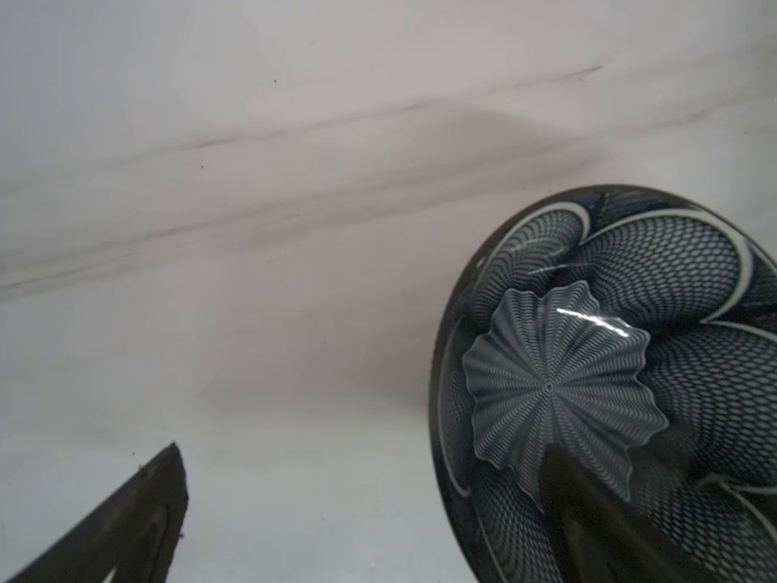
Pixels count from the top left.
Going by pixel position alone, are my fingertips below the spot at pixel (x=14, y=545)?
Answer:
No.
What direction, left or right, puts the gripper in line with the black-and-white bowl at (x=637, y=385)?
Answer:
Going by the photo, right.
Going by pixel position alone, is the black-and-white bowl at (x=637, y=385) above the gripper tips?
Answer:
Yes.
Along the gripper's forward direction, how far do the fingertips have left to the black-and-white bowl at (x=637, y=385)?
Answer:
The black-and-white bowl at (x=637, y=385): 3 cm.
